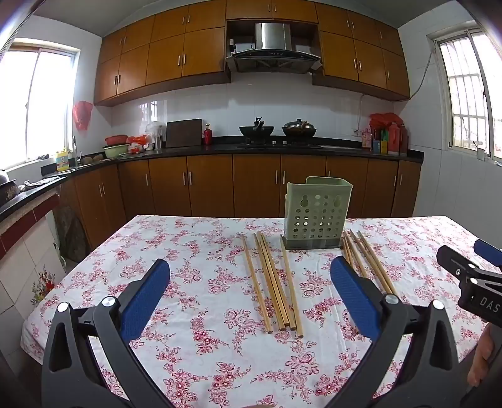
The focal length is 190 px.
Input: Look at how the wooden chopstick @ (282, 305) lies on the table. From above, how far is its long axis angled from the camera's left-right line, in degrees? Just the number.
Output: 84
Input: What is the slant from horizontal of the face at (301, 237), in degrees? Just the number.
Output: 88
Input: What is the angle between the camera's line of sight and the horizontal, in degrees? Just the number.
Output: 20
